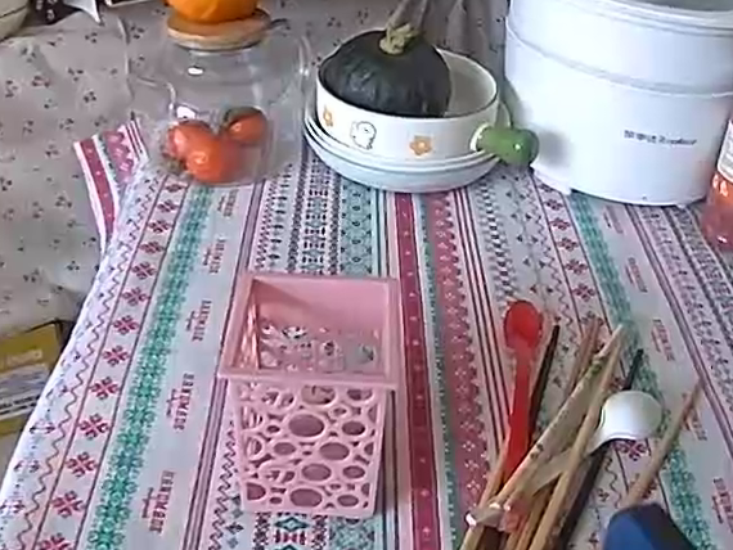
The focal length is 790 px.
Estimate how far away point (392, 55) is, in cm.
58.9
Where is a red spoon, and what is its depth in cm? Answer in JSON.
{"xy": [524, 338], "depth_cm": 48.0}
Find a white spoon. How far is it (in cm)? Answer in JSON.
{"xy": [624, 418], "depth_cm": 41.1}
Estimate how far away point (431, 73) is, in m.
0.595
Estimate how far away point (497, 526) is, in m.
0.360
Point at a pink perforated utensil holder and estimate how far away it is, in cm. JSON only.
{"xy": [311, 397], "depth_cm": 33.8}
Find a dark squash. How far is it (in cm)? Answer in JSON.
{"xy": [398, 98], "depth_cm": 58.2}
